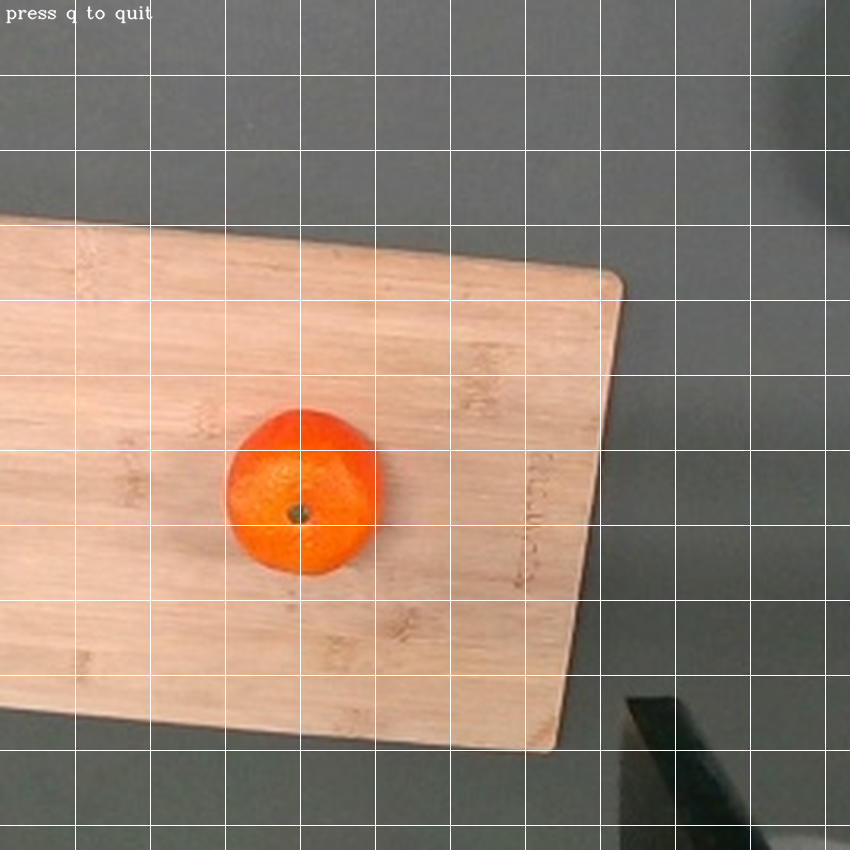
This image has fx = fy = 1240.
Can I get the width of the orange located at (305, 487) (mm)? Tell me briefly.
67 mm
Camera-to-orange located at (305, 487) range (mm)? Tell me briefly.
The depth is 517 mm.
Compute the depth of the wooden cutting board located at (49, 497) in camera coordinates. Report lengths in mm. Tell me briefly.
Somewhere near 580 mm.
